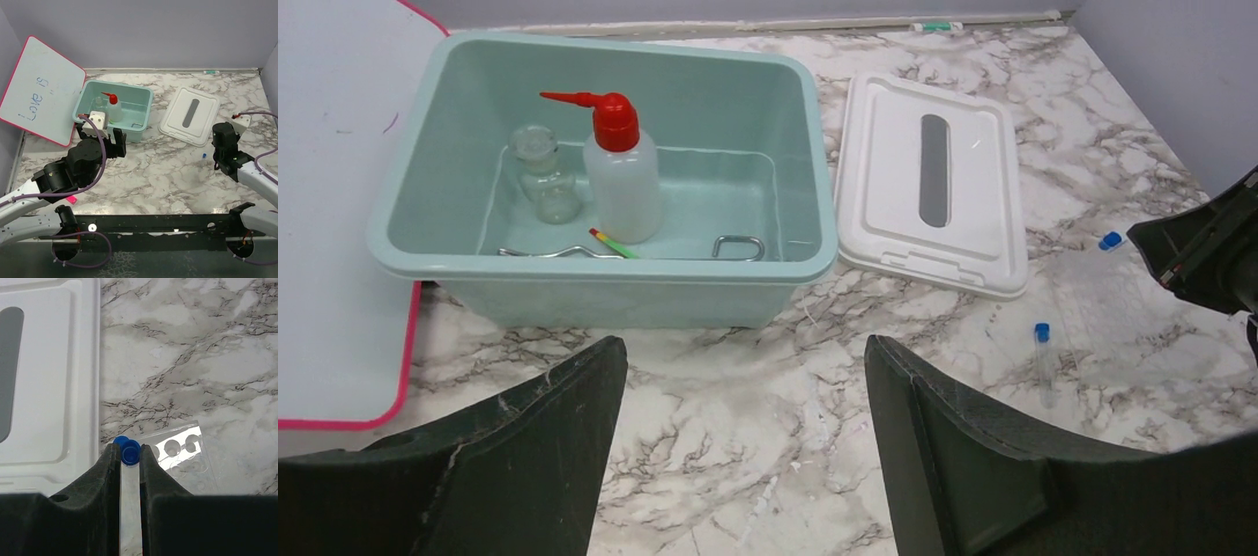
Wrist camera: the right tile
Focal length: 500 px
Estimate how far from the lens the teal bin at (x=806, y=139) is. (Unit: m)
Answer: Approximately 0.391 m.
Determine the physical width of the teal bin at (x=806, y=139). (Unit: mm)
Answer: Approximately 286 mm.
